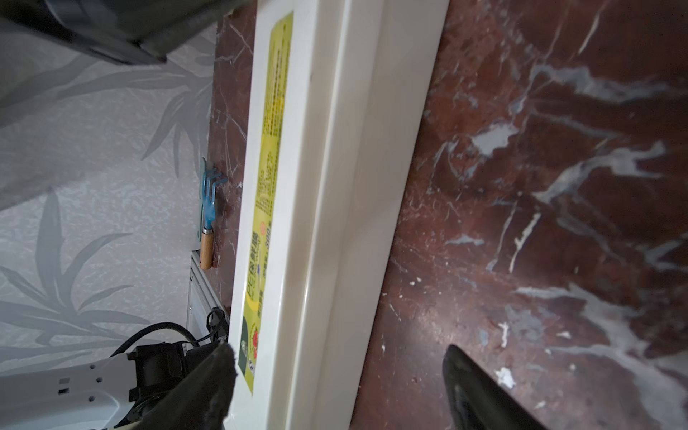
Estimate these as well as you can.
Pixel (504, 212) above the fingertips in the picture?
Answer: yes
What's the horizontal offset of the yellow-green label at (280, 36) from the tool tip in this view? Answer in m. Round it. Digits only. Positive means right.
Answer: -0.04
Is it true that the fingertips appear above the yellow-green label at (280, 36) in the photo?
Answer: no
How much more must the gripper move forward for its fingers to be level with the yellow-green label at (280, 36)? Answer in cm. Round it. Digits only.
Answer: 10
